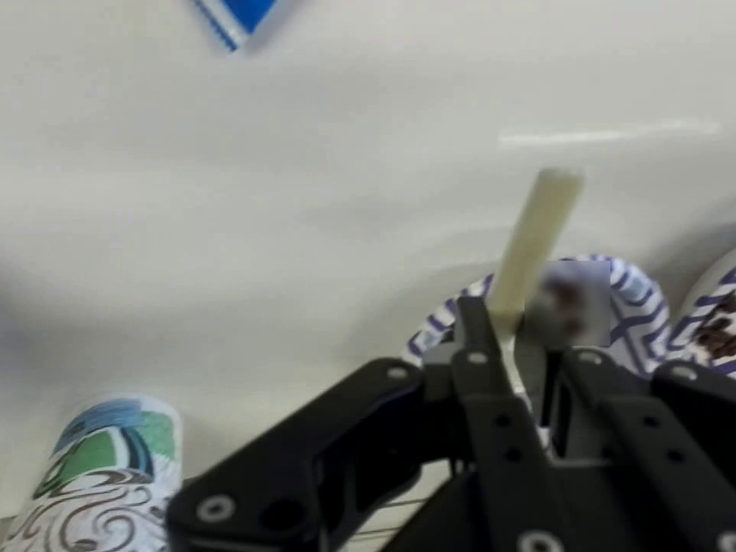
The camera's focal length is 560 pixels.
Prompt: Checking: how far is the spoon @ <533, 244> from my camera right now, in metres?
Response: 0.135 m, roughly.

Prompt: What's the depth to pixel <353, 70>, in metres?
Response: That's 0.224 m.

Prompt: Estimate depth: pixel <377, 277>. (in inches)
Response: The depth is 11.4 in.

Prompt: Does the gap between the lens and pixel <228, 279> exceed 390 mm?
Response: no

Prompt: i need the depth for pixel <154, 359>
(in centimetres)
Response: 30.5 cm or so.

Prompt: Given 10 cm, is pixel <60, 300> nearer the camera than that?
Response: no

